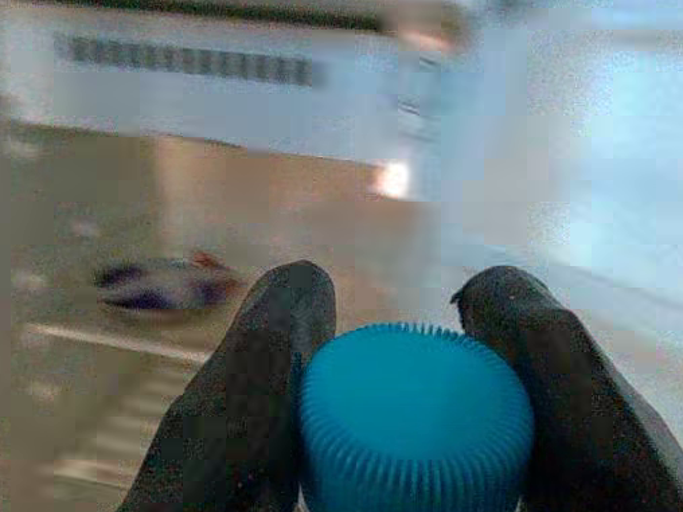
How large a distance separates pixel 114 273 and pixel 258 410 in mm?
557

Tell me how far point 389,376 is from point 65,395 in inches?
22.57

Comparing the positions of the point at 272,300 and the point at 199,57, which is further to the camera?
the point at 199,57

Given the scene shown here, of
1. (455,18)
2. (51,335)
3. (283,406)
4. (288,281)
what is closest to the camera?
(283,406)

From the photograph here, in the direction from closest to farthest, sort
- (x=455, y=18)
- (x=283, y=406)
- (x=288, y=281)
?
(x=283, y=406) < (x=288, y=281) < (x=455, y=18)

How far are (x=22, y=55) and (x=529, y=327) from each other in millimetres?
473

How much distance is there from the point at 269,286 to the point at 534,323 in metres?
0.040

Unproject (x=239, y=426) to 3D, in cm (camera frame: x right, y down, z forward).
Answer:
(-1.1, 1.8, 5.8)

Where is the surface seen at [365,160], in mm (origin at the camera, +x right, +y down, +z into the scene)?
(17, -68, 388)

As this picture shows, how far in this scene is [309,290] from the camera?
0.088 meters

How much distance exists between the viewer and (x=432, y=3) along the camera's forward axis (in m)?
0.330

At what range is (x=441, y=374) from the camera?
7.0 cm

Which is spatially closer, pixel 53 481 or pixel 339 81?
pixel 339 81

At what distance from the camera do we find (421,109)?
36.5 centimetres

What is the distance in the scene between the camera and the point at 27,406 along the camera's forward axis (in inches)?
19.85

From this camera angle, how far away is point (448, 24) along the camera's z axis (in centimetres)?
34.2

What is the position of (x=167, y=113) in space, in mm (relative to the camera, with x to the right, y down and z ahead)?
(-132, -108, 411)

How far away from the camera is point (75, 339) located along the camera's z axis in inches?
21.68

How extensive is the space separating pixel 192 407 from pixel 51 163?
0.496m

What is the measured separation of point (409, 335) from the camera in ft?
0.250

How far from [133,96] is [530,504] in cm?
42.0

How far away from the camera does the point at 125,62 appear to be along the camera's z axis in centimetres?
40.3

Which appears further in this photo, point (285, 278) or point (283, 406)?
point (285, 278)
